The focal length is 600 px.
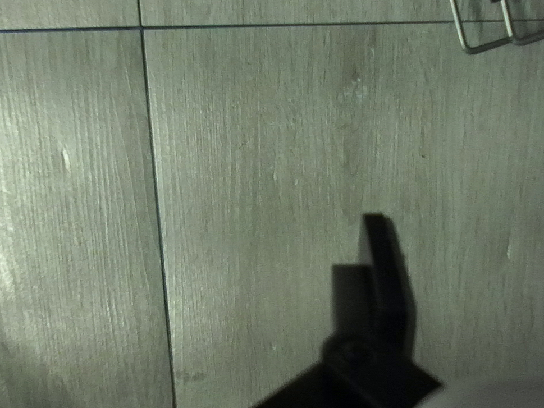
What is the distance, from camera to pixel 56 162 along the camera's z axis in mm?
449

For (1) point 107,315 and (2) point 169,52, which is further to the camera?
(1) point 107,315

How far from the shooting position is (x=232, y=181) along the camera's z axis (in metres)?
0.44

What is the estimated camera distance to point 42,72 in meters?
0.43

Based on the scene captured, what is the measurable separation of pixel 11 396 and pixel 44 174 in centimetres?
18.7

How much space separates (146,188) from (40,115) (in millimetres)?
88

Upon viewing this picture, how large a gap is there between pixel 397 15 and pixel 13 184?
298 millimetres

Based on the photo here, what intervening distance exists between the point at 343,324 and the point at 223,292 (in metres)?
0.35

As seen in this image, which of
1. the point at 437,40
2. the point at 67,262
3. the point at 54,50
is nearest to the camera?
the point at 437,40

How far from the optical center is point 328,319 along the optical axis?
1.493 feet

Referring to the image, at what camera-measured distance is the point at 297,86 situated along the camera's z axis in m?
0.42

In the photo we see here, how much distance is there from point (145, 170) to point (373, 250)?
339mm

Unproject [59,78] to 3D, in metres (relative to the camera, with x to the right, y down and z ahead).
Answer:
(-0.146, -0.086, 0.435)

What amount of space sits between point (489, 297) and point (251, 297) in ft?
0.59

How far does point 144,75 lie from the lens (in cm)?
42.9

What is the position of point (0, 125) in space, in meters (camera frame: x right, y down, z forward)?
(-0.192, -0.055, 0.446)

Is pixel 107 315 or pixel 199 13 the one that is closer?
pixel 199 13

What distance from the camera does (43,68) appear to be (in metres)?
0.43

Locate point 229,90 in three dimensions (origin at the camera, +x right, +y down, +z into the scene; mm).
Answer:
(-28, -78, 425)

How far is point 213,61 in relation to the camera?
0.42m

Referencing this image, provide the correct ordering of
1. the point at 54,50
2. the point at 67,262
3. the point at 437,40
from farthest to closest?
the point at 67,262 → the point at 54,50 → the point at 437,40

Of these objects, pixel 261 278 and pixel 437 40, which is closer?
pixel 437 40

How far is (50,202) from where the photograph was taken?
45.6 centimetres
